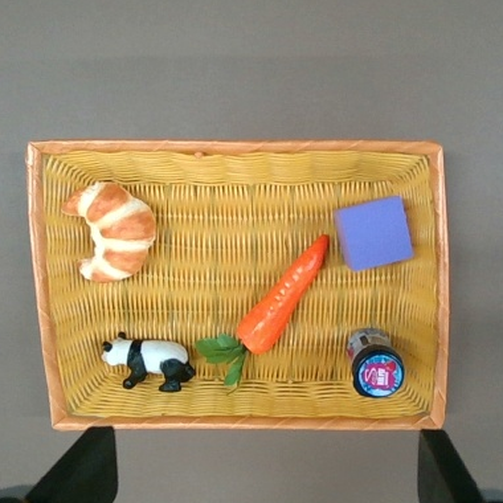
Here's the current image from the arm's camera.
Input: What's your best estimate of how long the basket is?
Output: 39.6 cm
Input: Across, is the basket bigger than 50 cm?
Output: No
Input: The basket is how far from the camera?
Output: 54.3 cm
